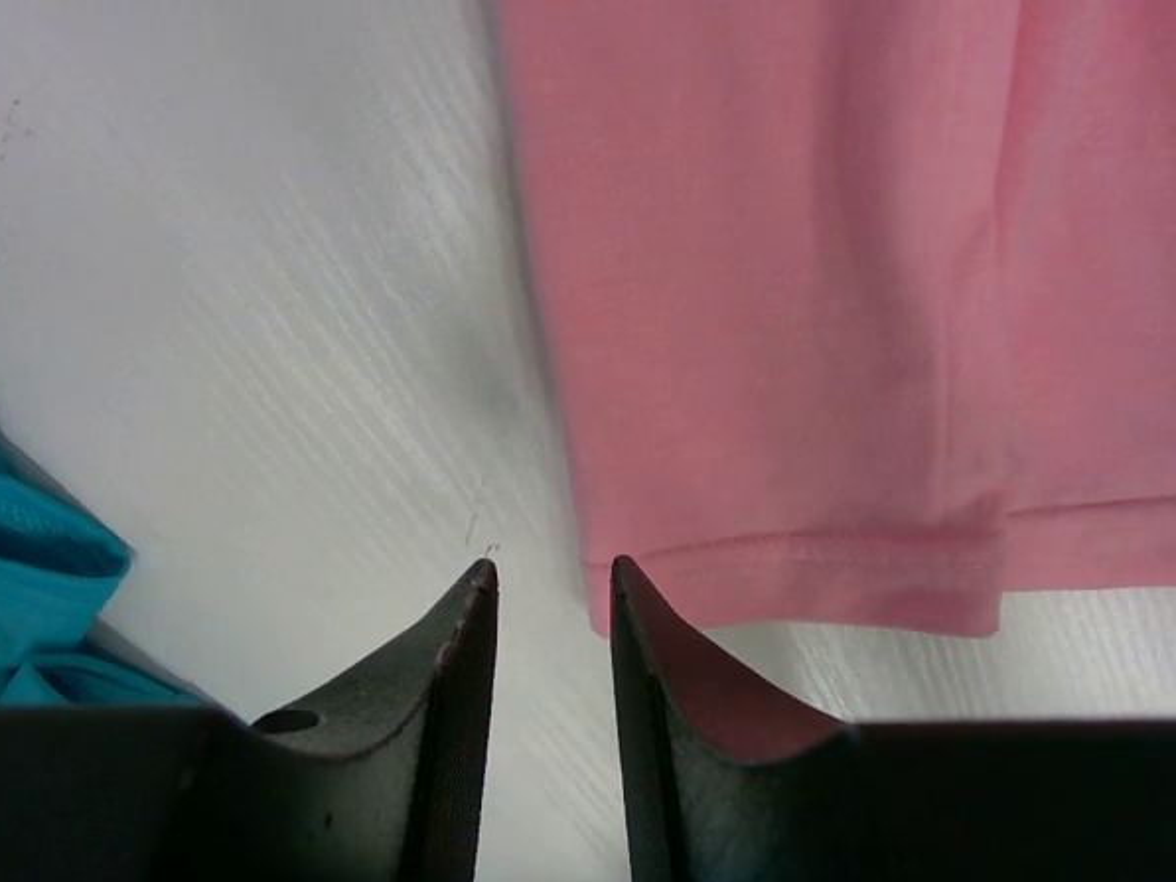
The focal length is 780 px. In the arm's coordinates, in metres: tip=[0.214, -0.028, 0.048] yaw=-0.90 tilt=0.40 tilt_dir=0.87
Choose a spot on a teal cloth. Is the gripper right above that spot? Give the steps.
Teal cloth: at (16, 571)
Going straight down, the gripper lands at: (563, 470)
Error right in the picture ≈ -0.140 m
Error up in the picture ≈ -0.027 m
Picture right, in the arm's axes = (cos(yaw), sin(yaw)) = (cos(-0.90), sin(-0.90)) = (0.622, -0.783)
Picture up, in the arm's axes = (-sin(yaw), cos(yaw)) = (0.783, 0.622)
Move = error right * picture right + error up * picture up = -0.140 * (0.622, -0.783) + (-0.027) * (0.783, 0.622) = (-0.108, 0.093) m
Target = tip + move = (0.214, -0.028) + (-0.108, 0.093) = (0.106, 0.065) m
Length of the move = sqrt((-0.108)^2 + 0.093^2) = 0.143 m
Lined up (within 0.02 m)? 0.143 >= 0.02, so no
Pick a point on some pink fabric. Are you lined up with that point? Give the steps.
Pink fabric: at (853, 241)
Going straight down, the gripper lands at: (563, 470)
Error right in the picture ≈ 0.059 m
Error up in the picture ≈ 0.054 m
Picture right, in the arm's axes = (cos(yaw), sin(yaw)) = (cos(-0.90), sin(-0.90)) = (0.622, -0.783)
Picture up, in the arm's axes = (-sin(yaw), cos(yaw)) = (0.783, 0.622)
Move = error right * picture right + error up * picture up = 0.059 * (0.622, -0.783) + 0.054 * (0.783, 0.622) = (0.079, -0.013) m
Target = tip + move = (0.214, -0.028) + (0.079, -0.013) = (0.293, -0.041) m
Length of the move = sqrt(0.079^2 + (-0.013)^2) = 0.080 m
Lined up (within 0.02 m)? 0.080 >= 0.02, so no
